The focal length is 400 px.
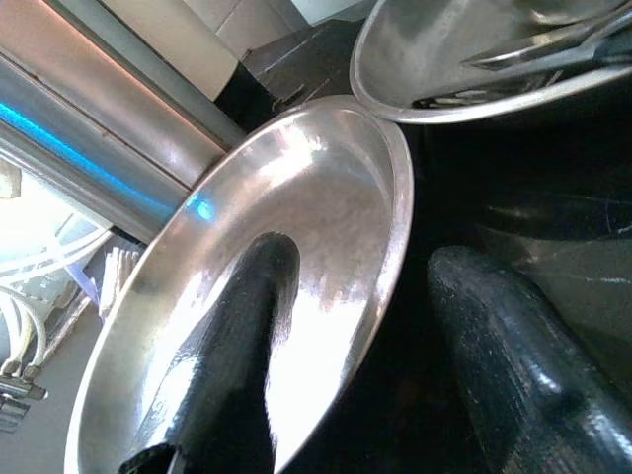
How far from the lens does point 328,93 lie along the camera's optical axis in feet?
0.933

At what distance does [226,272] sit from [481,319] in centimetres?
17.5

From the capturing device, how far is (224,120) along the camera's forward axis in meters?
0.271

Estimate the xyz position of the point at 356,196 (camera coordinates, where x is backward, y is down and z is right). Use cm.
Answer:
(-17.3, -1.6, 1.8)

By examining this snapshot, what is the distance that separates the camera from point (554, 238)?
121 mm

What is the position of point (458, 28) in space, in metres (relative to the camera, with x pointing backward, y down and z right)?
(-0.185, -0.097, 0.068)

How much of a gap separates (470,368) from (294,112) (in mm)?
156

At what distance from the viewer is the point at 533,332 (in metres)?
0.062

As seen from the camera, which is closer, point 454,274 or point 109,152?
point 454,274

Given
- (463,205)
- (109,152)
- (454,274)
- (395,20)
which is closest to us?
(454,274)

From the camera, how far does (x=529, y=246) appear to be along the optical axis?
0.125 meters

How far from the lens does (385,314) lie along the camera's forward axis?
96 millimetres

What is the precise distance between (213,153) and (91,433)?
172 mm

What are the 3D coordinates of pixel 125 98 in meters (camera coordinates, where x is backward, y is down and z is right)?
(-0.238, -0.082, -0.116)

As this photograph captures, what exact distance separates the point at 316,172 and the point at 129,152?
126 millimetres

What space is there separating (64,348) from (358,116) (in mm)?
377

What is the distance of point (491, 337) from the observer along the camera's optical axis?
0.220 ft

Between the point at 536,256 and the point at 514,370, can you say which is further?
the point at 536,256

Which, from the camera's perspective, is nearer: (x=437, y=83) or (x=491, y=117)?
(x=491, y=117)

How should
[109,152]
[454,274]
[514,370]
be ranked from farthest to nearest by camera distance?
[109,152] → [454,274] → [514,370]

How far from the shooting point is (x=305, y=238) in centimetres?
18.8

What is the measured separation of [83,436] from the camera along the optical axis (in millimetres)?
175

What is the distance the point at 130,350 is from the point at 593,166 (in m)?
0.234
